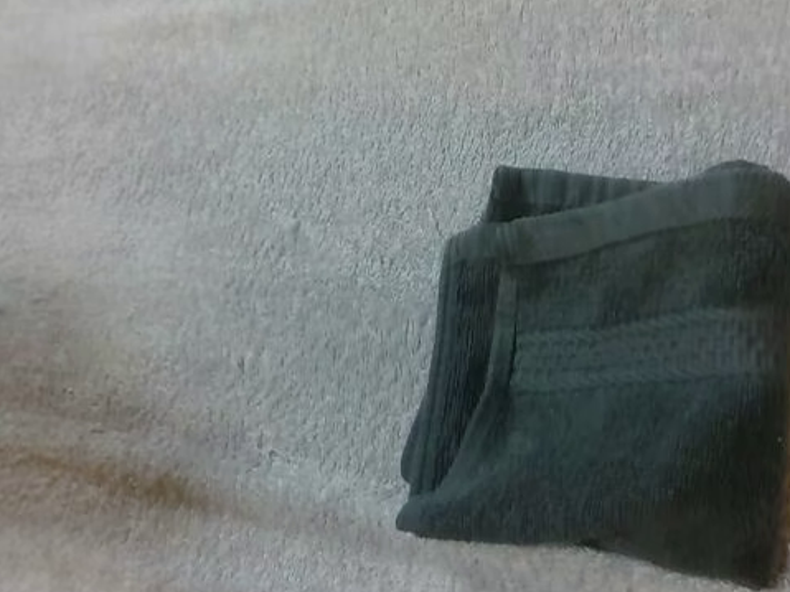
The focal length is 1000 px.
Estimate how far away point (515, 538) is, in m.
0.393
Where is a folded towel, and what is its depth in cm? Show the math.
Position in the image: (622, 375)
Edge pixels: (586, 544), (629, 181)
Apparent span = sqrt((629 - 586)**2 + (544 - 181)**2) = 366 px
Physical span ~ 14.8 cm
Depth = focal length * physical span / apparent span = 1000 * 14.8 / 366 = 40.4 cm
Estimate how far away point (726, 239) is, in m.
0.380
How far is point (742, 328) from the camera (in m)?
0.371
